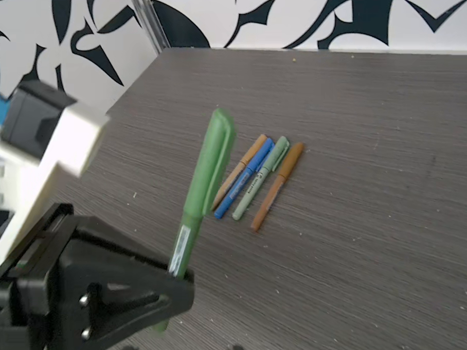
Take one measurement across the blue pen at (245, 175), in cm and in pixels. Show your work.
Actual size: about 13.7 cm
Edge pixels: (215, 218), (272, 140)
Size in the image = sqrt((272 - 215)^2 + (218 - 140)^2) = 97 px
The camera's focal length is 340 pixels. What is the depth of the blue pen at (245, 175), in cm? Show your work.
Depth = focal length * actual size / size in the image = 340 * 13.7 / 97 = 48.0 cm
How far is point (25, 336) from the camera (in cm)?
16.6
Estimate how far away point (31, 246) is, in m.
0.19
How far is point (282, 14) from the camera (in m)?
0.66
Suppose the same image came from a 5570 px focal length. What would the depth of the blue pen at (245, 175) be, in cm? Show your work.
Depth = focal length * actual size / size in the image = 5570 * 13.7 / 97 = 786.7 cm
